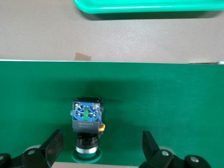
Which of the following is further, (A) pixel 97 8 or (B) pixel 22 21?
(B) pixel 22 21

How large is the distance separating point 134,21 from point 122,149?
0.204m

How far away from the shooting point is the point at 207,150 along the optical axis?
0.185m

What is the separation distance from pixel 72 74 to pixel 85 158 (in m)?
0.112

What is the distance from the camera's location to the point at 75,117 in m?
0.154

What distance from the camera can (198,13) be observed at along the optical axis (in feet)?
0.733

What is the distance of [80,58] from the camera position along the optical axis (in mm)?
245

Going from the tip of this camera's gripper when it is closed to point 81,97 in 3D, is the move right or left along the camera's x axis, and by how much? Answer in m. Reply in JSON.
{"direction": "left", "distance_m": 0.031}

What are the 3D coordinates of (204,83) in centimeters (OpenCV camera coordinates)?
(11.8, -0.1, 17.2)

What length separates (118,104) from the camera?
18.1 centimetres

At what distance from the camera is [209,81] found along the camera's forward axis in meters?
0.171

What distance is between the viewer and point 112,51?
0.240 metres

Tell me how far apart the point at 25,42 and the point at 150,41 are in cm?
22.6

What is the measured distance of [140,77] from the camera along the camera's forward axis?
174 mm

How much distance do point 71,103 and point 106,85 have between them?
54mm

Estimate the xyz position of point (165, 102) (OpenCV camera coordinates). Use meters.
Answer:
(0.069, 0.024, 0.178)

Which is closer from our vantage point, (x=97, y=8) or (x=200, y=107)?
(x=200, y=107)

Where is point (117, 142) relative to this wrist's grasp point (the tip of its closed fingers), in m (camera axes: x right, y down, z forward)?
(0.018, 0.021, 0.025)

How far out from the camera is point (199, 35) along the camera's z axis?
0.751 ft

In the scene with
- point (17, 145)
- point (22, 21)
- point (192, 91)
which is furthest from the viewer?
point (22, 21)

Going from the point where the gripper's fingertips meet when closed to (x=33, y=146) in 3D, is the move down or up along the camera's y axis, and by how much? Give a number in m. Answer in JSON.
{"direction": "down", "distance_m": 0.030}

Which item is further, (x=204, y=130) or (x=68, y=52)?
(x=68, y=52)

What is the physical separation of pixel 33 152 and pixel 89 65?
11.0 centimetres

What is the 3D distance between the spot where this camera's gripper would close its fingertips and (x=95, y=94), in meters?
0.051

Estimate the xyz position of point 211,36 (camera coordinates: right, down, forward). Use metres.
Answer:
(0.168, -0.082, 0.228)

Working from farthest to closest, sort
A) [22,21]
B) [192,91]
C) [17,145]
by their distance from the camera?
[22,21], [17,145], [192,91]

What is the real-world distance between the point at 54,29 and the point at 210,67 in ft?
0.816
